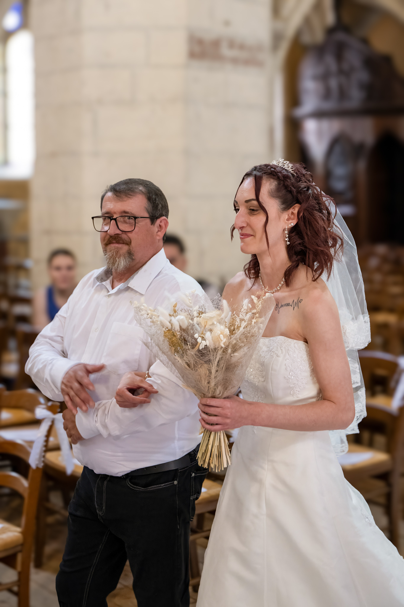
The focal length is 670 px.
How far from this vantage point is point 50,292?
16.4 feet

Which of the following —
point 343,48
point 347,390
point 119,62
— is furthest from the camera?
point 343,48

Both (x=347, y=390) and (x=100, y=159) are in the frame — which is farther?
(x=100, y=159)

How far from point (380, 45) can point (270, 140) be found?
40.3 feet

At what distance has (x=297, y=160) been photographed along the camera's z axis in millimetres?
17469

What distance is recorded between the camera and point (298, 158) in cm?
1722

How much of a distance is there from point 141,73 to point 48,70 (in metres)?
0.88

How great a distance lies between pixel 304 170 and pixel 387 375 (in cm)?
379

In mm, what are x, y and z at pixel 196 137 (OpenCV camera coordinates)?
(-44, -1364, 5469)

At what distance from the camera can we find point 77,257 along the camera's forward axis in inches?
221

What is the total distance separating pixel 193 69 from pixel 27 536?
13.0 ft

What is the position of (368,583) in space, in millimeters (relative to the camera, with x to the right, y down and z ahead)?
(473, 796, 1898)

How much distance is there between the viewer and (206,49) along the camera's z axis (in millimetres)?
5410

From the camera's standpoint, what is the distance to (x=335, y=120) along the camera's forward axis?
16.2 meters

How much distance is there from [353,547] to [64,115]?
4533mm

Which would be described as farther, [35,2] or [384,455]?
[35,2]

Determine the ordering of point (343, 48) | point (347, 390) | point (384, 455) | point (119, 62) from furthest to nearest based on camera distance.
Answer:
point (343, 48)
point (119, 62)
point (384, 455)
point (347, 390)

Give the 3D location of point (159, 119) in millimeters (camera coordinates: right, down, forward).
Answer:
(-344, -1479, 5375)

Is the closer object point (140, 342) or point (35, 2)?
point (140, 342)

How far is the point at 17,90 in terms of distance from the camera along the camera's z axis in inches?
622

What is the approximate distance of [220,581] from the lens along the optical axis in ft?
6.21

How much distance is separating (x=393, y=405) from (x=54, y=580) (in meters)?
2.21

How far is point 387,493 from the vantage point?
11.8ft
